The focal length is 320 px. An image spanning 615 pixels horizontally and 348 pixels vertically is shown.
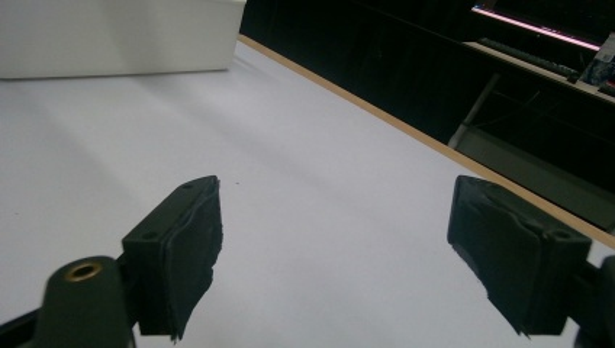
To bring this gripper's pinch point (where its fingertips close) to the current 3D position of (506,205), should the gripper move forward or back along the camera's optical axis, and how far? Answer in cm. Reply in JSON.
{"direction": "back", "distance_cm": 3.8}

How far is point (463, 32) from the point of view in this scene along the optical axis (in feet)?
5.030

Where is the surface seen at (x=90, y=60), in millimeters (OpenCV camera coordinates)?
(-215, -113, 312)

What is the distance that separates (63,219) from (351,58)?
1.525 meters

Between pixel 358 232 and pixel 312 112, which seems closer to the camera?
pixel 358 232

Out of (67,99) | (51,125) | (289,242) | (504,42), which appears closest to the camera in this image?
(289,242)

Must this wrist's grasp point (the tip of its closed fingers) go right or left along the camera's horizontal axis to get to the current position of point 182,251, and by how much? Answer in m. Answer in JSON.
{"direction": "left", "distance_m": 0.036}

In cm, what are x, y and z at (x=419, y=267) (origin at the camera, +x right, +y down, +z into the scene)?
(8.5, 7.1, 23.7)

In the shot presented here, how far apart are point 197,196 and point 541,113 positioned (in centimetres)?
186.9

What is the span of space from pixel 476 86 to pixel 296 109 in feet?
4.871

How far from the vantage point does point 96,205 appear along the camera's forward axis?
19.9 centimetres

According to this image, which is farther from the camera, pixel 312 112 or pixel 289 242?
pixel 312 112

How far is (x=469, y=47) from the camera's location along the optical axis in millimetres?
1015

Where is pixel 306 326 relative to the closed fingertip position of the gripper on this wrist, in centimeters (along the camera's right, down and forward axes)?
(-0.9, 7.8, 6.1)

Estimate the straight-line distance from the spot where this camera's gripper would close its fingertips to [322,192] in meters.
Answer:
0.168

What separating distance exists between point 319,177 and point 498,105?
1.636 m

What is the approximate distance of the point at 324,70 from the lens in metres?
1.639

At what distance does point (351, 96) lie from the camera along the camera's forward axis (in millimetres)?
588

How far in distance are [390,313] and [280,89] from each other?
342 mm

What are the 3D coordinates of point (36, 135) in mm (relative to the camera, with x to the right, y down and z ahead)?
(-201, -29, 234)

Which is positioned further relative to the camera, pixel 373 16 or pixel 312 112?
pixel 373 16

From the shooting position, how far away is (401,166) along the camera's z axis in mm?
366

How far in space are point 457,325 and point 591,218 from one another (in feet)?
5.551

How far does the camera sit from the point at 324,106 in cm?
44.4

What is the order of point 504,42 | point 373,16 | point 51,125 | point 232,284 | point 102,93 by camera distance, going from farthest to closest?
1. point 504,42
2. point 373,16
3. point 102,93
4. point 51,125
5. point 232,284

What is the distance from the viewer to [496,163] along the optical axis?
1597 mm

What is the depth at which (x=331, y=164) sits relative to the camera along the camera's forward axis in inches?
12.73
